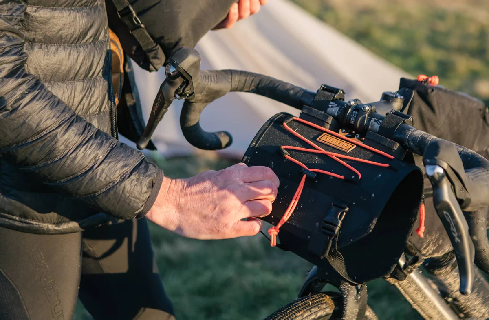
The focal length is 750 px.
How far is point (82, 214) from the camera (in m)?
0.93
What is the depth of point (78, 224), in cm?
93.0
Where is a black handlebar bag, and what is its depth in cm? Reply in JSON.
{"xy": [337, 198], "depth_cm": 83.9}
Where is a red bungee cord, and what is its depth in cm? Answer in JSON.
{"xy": [321, 152], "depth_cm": 86.9}
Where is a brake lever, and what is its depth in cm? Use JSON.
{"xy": [452, 224], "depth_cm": 75.0}
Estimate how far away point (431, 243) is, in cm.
96.8
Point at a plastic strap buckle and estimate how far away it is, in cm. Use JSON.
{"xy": [327, 231], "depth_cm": 82.5}
